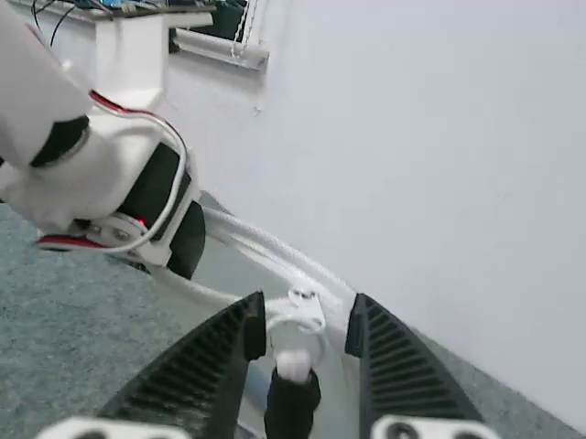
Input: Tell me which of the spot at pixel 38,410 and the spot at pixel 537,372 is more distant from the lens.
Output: The spot at pixel 537,372
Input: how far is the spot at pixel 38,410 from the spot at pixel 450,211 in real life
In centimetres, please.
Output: ~42.3 cm
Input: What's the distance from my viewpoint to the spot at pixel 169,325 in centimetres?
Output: ~41.2 cm
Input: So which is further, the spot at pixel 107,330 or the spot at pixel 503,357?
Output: The spot at pixel 503,357
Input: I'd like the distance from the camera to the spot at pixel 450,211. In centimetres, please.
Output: ~46.6 cm
